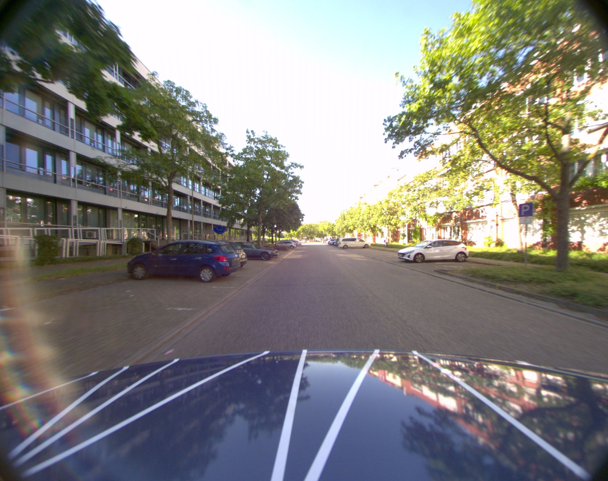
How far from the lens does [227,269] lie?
7891mm

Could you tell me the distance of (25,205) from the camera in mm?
13888

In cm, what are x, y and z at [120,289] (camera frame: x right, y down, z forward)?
(-598, 152, 691)

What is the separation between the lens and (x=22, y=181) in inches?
505

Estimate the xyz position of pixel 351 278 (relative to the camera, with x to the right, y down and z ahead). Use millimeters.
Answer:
(1866, 1445, 8705)

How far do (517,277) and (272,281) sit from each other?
8.32m

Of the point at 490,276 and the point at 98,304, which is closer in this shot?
the point at 98,304

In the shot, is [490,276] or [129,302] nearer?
[129,302]

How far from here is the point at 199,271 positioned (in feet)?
25.2

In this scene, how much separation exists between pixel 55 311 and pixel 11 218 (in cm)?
1541

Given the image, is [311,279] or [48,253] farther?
[48,253]

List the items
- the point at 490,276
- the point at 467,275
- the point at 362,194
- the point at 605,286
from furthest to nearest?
the point at 362,194 → the point at 467,275 → the point at 490,276 → the point at 605,286

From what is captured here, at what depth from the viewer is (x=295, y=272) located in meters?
11.0

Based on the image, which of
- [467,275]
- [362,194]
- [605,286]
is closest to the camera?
[605,286]

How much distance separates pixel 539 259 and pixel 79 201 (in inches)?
1198

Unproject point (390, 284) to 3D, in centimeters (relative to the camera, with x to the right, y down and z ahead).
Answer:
(311, 151, 781)

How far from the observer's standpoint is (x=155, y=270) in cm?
764

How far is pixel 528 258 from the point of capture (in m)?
12.4

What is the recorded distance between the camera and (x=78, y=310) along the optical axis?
503cm

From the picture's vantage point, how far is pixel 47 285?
701cm

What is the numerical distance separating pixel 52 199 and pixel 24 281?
12.2 meters

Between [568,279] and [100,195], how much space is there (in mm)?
27520

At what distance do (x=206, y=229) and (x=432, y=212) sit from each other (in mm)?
36626
